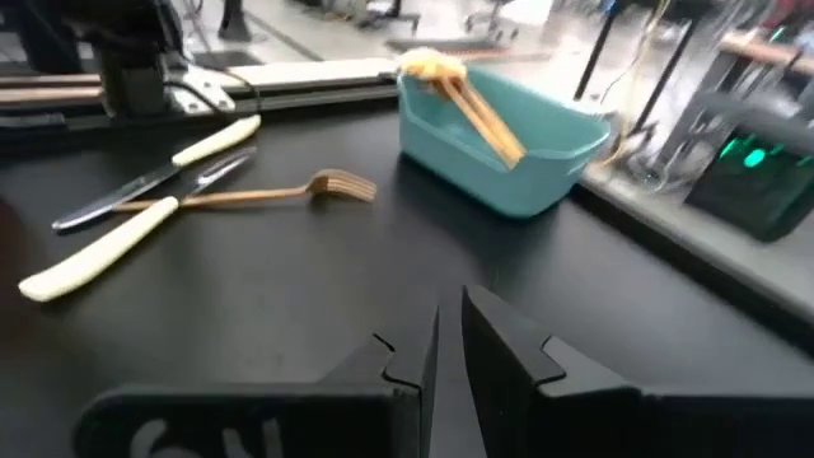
1. With left and right reversed by mistake, which of the gold fork at (332, 182) or the knife handle at (57, 280) would be picked as 'the one on the right'?
the knife handle
2. If y counts upward from the bottom of the image, does min(y of the white-handled knife at (224, 139), y of the knife handle at (57, 280)) equal the y of the white-handled knife at (224, 139)?
no
3. To set a cup down as far from the white-handled knife at (224, 139) as possible, which side of the image should it go on, left or right?
right
4. If this photo were turned upside down, would the white-handled knife at (224, 139) show up to the right or left of the knife handle at (57, 280)?
left
